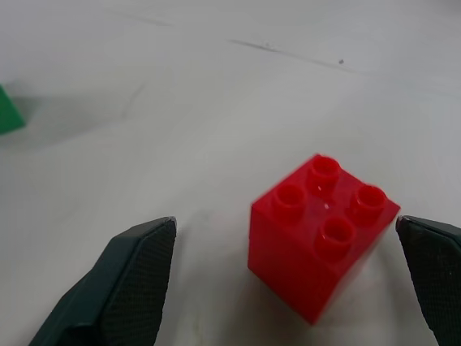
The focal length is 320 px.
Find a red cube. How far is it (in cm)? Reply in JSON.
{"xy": [316, 222], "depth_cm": 8.4}
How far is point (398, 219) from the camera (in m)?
0.099
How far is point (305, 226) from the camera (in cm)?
8.3
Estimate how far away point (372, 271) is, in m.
0.109
